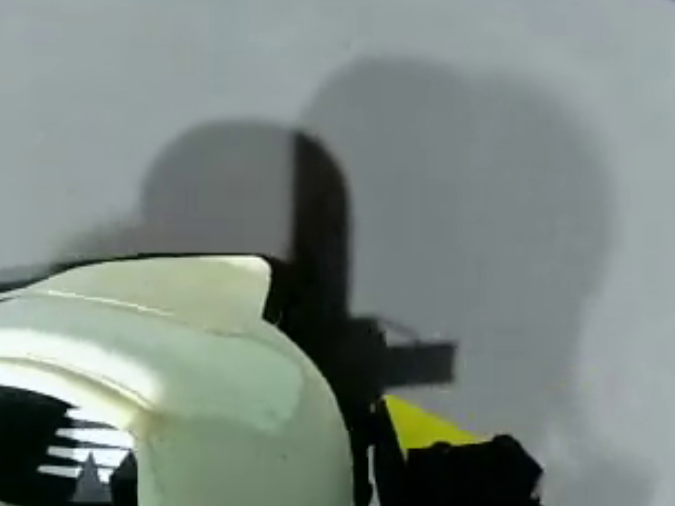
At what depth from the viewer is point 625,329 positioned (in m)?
0.172

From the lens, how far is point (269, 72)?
15.3 centimetres

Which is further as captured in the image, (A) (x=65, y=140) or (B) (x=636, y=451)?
(B) (x=636, y=451)

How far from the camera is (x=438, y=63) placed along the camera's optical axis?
6.18 inches

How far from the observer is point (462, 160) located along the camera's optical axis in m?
0.160

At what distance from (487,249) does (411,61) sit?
7.3 cm

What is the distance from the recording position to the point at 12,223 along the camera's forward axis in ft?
0.489

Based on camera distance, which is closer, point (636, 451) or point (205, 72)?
point (205, 72)

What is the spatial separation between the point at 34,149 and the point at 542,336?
0.677ft

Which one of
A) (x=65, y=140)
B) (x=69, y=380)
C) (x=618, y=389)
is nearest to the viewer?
(x=69, y=380)

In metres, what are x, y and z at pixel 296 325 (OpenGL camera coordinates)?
(-0.014, -0.025, -0.161)

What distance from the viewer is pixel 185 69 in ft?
0.493

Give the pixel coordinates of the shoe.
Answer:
[52,456]

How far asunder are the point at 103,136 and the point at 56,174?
0.023 meters

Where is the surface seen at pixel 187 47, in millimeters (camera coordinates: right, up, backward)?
(-53, 72, -150)

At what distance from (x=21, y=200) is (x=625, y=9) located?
0.867 ft

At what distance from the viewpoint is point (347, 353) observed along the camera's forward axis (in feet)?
0.536

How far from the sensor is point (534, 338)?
0.168 m
